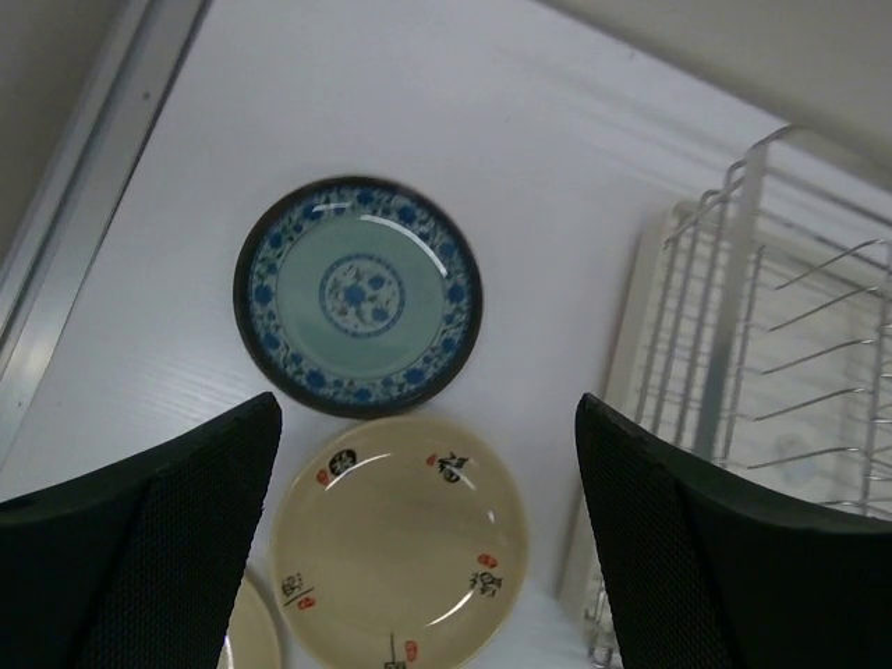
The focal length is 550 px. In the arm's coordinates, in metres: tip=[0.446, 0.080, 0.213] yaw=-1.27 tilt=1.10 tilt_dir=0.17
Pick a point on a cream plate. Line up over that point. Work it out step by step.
Cream plate: at (397, 556)
Where the gripper would land: (356, 427)
Error right in the image ≈ 0.029 m
Error up in the image ≈ -0.076 m
Image right, in the arm's axes = (cos(yaw), sin(yaw)) = (cos(-1.27), sin(-1.27)) = (0.296, -0.955)
Image up, in the arm's axes = (-sin(yaw), cos(yaw)) = (0.955, 0.296)
Move = error right × image right + error up × image up = 0.029 × (0.296, -0.955) + (-0.076) × (0.955, 0.296) = (-0.064, -0.050) m
Target = tip + move = (0.446, 0.080) + (-0.064, -0.050) = (0.382, 0.030) m
Length of the move = √((-0.064)² + (-0.050)²) = 0.081 m
Lined up to begin with (within 0.02 m)? 0.081 ≥ 0.02, so no
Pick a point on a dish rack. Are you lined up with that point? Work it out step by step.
Dish rack: at (754, 356)
Where the gripper would land: (356, 427)
Error right in the image ≈ 0.277 m
Error up in the image ≈ 0.055 m
Image right, in the arm's axes = (cos(yaw), sin(yaw)) = (cos(-1.27), sin(-1.27)) = (0.296, -0.955)
Image up, in the arm's axes = (-sin(yaw), cos(yaw)) = (0.955, 0.296)
Move = error right × image right + error up × image up = 0.277 × (0.296, -0.955) + 0.055 × (0.955, 0.296) = (0.135, -0.248) m
Target = tip + move = (0.446, 0.080) + (0.135, -0.248) = (0.581, -0.168) m
Length of the move = √(0.135² + (-0.248)²) = 0.282 m
Lined up (within 0.02 m)? 0.282 ≥ 0.02, so no
